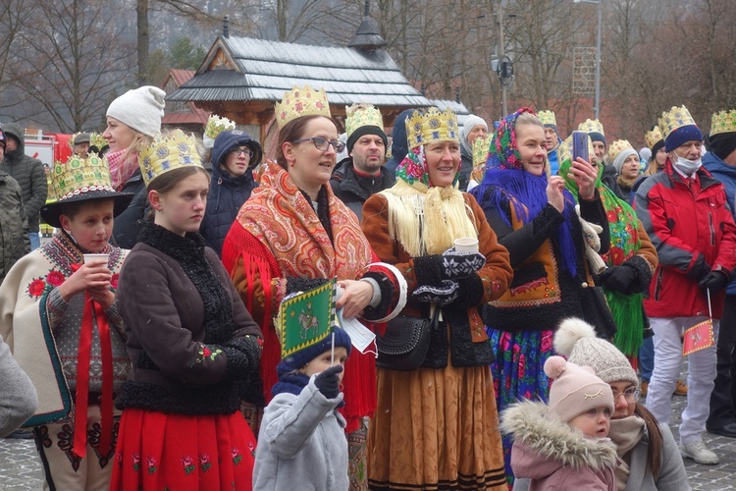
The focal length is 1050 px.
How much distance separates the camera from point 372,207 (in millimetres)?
5559

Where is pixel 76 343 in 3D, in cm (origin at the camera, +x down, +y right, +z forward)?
(43, -127, 459)

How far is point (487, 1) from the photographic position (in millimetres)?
34281

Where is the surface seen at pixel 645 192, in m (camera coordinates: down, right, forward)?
(-0.39, 2.07, 7.86)

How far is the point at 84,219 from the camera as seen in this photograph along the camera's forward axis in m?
4.70

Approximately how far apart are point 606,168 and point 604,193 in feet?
10.5

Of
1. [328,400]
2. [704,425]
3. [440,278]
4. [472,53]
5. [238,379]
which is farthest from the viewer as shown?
[472,53]

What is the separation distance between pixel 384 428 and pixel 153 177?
6.24 feet

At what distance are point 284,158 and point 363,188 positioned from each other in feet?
8.67

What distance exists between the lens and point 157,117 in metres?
6.38

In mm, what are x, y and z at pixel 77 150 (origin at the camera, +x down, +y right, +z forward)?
(-1217, -3739, 13516)

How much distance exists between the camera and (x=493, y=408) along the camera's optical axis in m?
5.61

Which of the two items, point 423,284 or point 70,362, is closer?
point 70,362

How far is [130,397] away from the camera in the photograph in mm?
4285

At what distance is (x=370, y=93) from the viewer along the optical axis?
18281 millimetres

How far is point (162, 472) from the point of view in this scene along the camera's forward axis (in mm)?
4234

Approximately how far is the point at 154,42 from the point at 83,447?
161ft

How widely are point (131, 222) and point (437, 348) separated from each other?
71.8 inches

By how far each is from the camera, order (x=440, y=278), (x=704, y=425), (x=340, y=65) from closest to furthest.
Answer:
(x=440, y=278) < (x=704, y=425) < (x=340, y=65)

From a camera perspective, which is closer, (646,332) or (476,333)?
(476,333)

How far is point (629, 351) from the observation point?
731 centimetres

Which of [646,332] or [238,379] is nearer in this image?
[238,379]

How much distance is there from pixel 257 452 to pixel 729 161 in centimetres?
568
